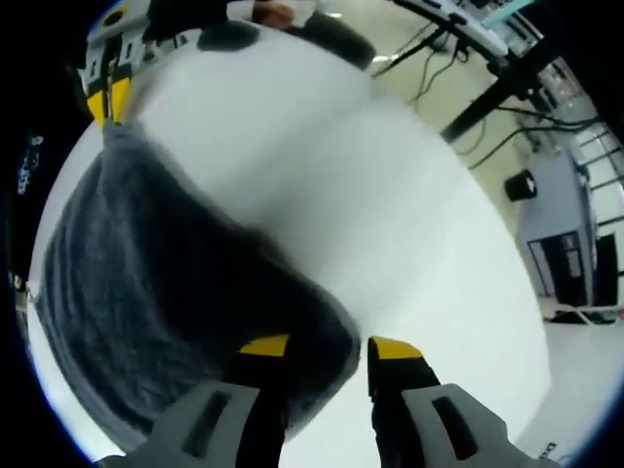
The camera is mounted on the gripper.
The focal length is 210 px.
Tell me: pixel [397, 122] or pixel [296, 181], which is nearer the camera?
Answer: Pixel [296, 181].
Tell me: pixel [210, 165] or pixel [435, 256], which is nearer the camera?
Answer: Pixel [210, 165].
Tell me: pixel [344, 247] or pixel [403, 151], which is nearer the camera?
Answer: Pixel [344, 247].
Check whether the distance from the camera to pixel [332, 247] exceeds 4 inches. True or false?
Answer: True.
